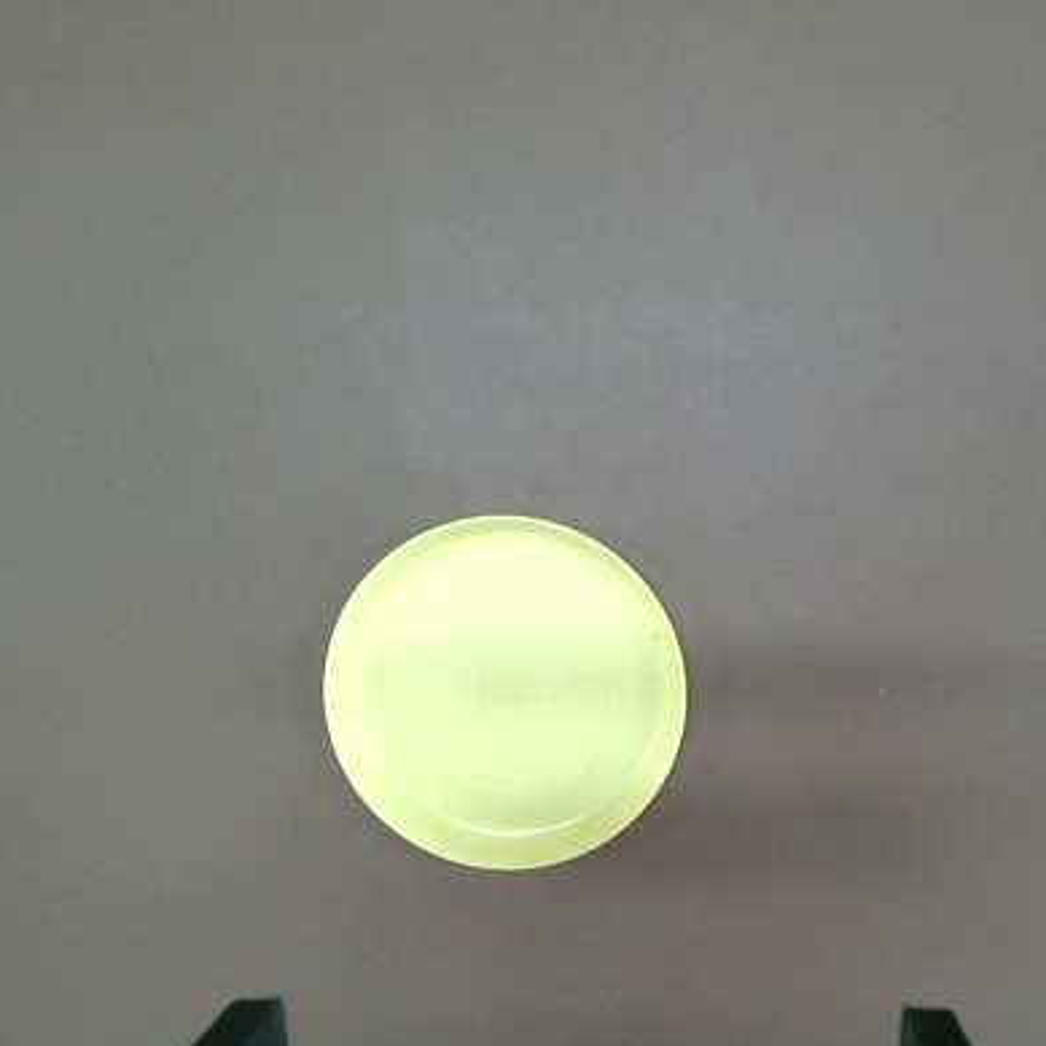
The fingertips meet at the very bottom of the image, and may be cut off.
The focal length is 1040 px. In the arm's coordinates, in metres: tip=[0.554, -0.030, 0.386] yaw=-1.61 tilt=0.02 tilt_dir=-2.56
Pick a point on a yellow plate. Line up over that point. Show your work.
Yellow plate: at (506, 678)
Spot straight below the gripper: (635, 667)
Gap right in the image: about -0.068 m
Gap up in the image: about -0.006 m
Image right, in the arm's axes = (cos(yaw), sin(yaw)) = (cos(-1.61), sin(-1.61)) = (-0.039, -0.999)
Image up, in the arm's axes = (-sin(yaw), cos(yaw)) = (0.999, -0.039)
Move = gap right * image right + gap up * image up = -0.068 * (-0.039, -0.999) + (-0.006) * (0.999, -0.039) = (-0.003, 0.068) m
New position = tip + move = (0.554, -0.030) + (-0.003, 0.068) = (0.551, 0.038) m
Length of the move = sqrt((-0.003)^2 + 0.068^2) = 0.068 m
Already lined up (within 0.02 m)? 0.068 >= 0.02, so no
